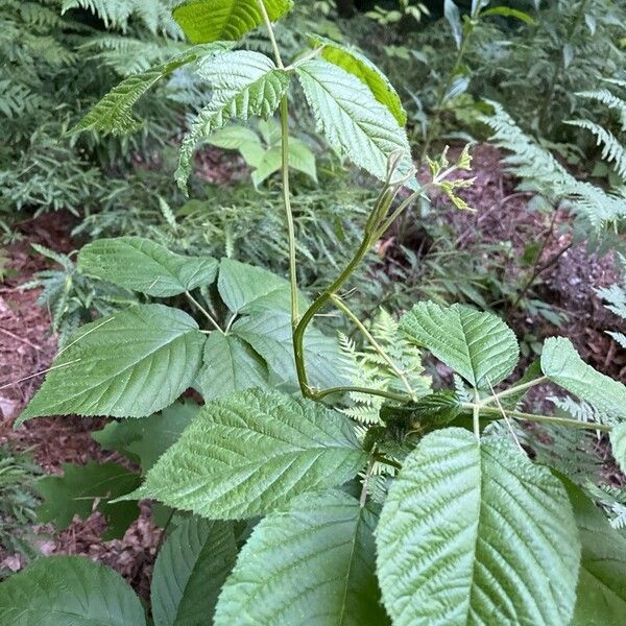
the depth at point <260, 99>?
Approx. 15.9 in
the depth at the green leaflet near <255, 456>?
Approx. 14.2 in
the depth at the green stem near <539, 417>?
Approx. 13.9 in
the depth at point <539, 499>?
Approx. 12.8 in
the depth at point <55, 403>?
Approx. 17.7 in
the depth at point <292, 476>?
Approx. 14.1 in
